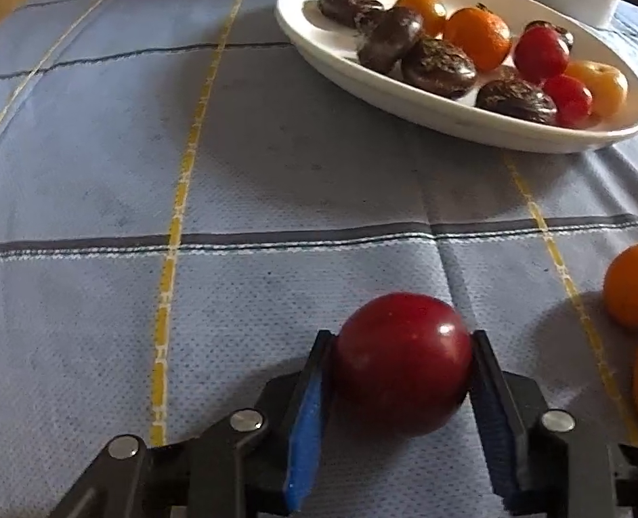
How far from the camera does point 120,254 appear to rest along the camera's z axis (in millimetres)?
153

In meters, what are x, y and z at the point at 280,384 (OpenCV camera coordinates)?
(-0.010, 0.031, 0.099)

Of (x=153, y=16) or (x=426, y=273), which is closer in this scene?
(x=426, y=273)

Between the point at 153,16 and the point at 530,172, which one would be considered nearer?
the point at 530,172

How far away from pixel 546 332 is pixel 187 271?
135 millimetres

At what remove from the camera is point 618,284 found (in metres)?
0.13

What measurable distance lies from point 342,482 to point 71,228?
147mm

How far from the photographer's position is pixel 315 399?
94 millimetres

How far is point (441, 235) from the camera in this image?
0.16m

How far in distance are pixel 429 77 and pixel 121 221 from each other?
161mm

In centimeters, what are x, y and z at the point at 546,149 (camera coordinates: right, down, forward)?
(10.4, -5.1, 16.7)

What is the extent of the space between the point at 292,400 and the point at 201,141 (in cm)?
14.4

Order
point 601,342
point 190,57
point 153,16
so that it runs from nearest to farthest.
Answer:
point 601,342 → point 190,57 → point 153,16

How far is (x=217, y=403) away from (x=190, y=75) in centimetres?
19.4

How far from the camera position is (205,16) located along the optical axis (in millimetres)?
285

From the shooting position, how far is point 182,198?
0.17m

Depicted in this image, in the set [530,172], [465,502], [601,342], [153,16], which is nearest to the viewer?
[465,502]

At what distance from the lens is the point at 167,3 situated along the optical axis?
12.19 inches

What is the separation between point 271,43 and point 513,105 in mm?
168

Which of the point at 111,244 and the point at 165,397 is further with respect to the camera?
the point at 111,244

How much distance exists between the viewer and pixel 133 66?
0.24 m

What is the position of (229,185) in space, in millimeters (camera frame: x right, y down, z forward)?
(-39, -31, 176)

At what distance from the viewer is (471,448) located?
0.11 m
